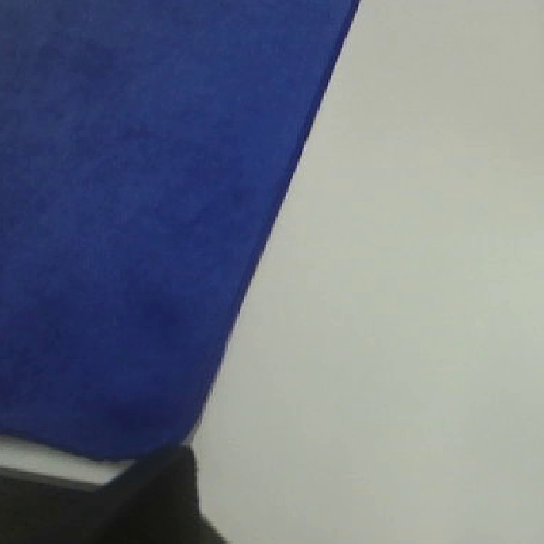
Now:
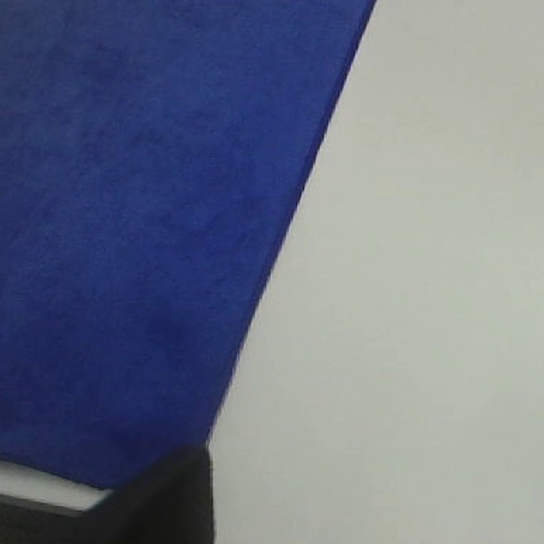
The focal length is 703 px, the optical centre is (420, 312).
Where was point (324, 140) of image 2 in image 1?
[310, 135]
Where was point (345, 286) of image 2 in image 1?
[331, 273]
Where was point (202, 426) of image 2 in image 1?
[194, 404]
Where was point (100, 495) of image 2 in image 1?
[98, 468]
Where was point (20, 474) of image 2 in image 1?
[19, 450]
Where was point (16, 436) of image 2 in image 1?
[15, 414]
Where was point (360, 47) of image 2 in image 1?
[343, 47]
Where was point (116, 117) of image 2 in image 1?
[107, 113]
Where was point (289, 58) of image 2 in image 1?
[275, 57]
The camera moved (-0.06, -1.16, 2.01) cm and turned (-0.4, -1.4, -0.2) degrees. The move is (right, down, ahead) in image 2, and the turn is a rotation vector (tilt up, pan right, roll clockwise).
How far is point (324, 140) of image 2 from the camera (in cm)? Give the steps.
Match in image 1: (310, 135)
Lens distortion: small
With the camera's turn undone = (310, 135) rotated by (0.4, 1.4, 0.2) degrees = (328, 130)
Disparity in y = 130 - 140 = -10 px
Pixels from centre = 130 - 312 = -182 px
Depth = (focal length · move down - pixels from centre · move ahead) / disparity = (703 · (-1.16) - (-182) · 2.01) / (-10) = (-815.48 - (-365.82)) / (-10) = -449.66 / (-10) = 45.0 cm
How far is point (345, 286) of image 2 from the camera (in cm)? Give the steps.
Match in image 1: (331, 273)
Lens distortion: small
With the camera's turn undone = (331, 273) rotated by (0.4, 1.4, 0.2) degrees = (349, 268)
Disparity in y = 268 - 286 = -18 px
Pixels from centre = 268 - 312 = -44 px
Depth = (focal length · move down - pixels from centre · move ahead) / disparity = (703 · (-1.16) - (-44) · 2.01) / (-18) = (-815.48 - (-88.44)) / (-18) = -727.04 / (-18) = 40.4 cm
